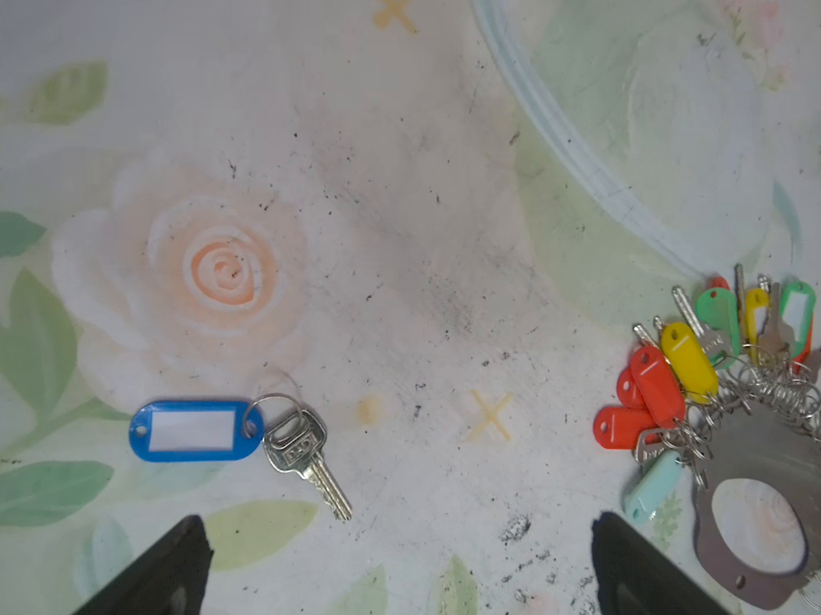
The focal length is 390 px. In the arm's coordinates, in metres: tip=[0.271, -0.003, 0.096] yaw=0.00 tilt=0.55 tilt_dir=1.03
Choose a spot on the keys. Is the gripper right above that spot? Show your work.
Keys: at (680, 367)
Where the gripper would land: (340, 437)
Gap right in the image ≈ 0.199 m
Gap up in the image ≈ 0.023 m
Image right, in the arm's axes = (cos(yaw), sin(yaw)) = (cos(0.00), sin(0.00)) = (1.000, 0.000)
Image up, in the arm's axes = (-sin(yaw), cos(yaw)) = (0.000, 1.000)
Move = gap right * image right + gap up * image up = 0.199 * (1.000, 0.000) + 0.023 * (0.000, 1.000) = (0.199, 0.023) m
Target = tip + move = (0.271, -0.003) + (0.199, 0.023) = (0.470, 0.020) m
Distance to move = sqrt(0.199^2 + 0.023^2) = 0.200 m
Lined up (within 0.02 m)? 0.200 >= 0.02, so no
